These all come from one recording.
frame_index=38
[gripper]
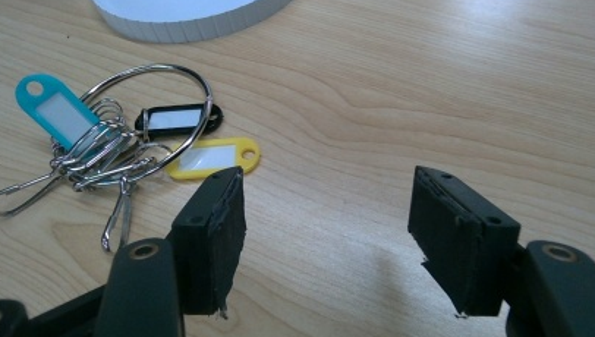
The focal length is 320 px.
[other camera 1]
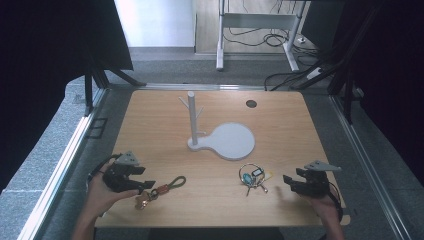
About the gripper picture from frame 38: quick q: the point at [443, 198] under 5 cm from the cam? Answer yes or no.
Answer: no
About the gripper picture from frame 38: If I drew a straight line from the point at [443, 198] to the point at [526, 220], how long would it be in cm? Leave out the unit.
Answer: 8
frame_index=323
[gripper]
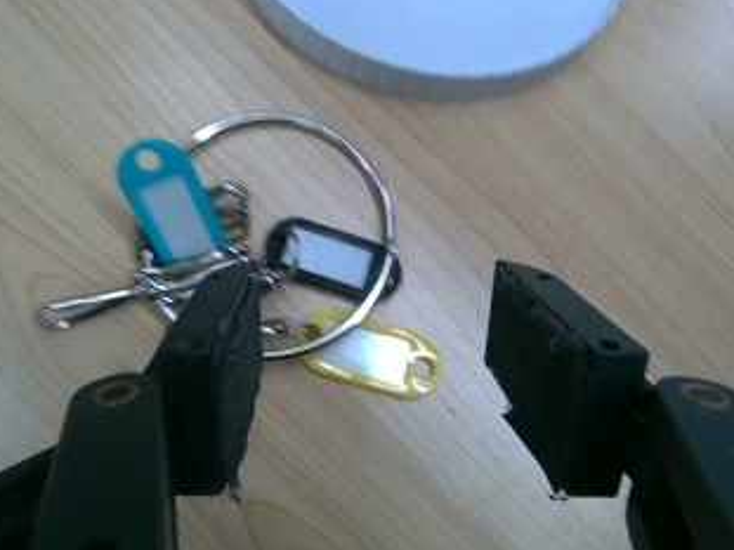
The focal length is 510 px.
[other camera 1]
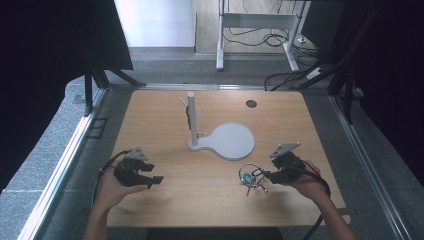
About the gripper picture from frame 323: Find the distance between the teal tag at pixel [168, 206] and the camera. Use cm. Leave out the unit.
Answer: 15
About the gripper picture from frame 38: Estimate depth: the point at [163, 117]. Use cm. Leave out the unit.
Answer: 18
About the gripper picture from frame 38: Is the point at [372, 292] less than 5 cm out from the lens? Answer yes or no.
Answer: no
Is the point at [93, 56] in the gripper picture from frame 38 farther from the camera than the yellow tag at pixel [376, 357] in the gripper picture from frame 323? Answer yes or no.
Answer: yes
